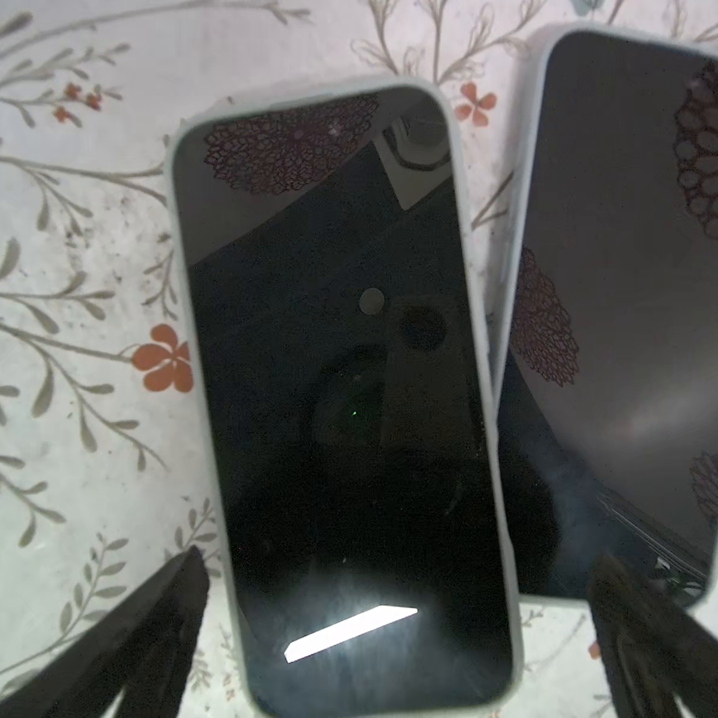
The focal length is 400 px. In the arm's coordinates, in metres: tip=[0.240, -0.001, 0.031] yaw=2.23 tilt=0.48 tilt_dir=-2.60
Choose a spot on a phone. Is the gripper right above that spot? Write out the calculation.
Phone: pixel (338, 315)
Spot straight below the gripper: (394, 557)
Error right in the picture ≈ -0.015 m
Error up in the picture ≈ 0.059 m
Picture right, in the arm's axes = (cos(yaw), sin(yaw)) = (cos(2.23), sin(2.23)) = (-0.612, 0.790)
Picture up, in the arm's axes = (-sin(yaw), cos(yaw)) = (-0.790, -0.612)
Move = error right * picture right + error up * picture up = -0.015 * (-0.612, 0.790) + 0.059 * (-0.790, -0.612) = (-0.037, -0.048) m
Goal = tip + move = (0.240, -0.001) + (-0.037, -0.048) = (0.203, -0.049) m
Length of the move = sqrt((-0.037)^2 + (-0.048)^2) = 0.061 m
Lined up (within 0.02 m)? 0.061 >= 0.02, so no
